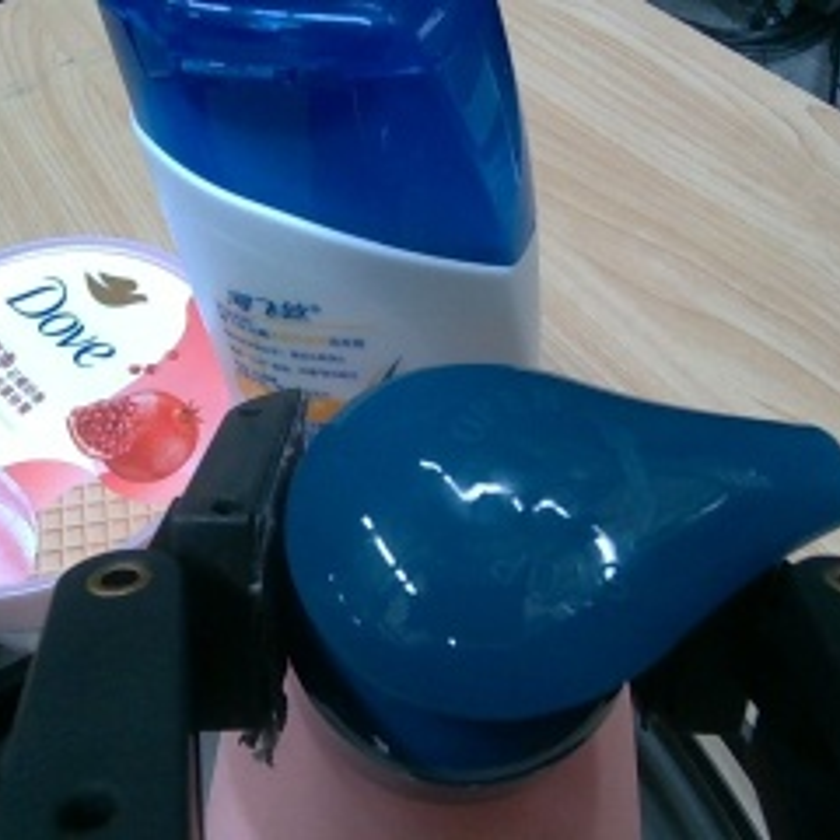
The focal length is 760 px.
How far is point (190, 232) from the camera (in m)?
0.10
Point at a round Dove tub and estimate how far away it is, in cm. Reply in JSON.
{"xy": [22, 411], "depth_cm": 16.7}
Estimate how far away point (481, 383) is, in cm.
7.6
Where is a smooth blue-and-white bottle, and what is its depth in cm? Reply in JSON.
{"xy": [362, 194], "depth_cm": 9.2}
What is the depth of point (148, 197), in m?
0.31
